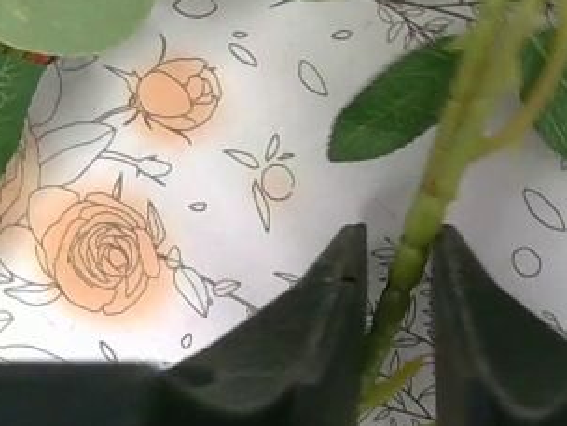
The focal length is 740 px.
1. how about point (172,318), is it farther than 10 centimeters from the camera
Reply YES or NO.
YES
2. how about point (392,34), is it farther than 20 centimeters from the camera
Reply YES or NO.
NO
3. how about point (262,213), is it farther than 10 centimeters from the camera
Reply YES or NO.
YES
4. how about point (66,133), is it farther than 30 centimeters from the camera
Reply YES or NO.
NO
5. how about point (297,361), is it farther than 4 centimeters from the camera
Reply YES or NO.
YES
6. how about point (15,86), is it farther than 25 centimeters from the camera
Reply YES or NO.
NO
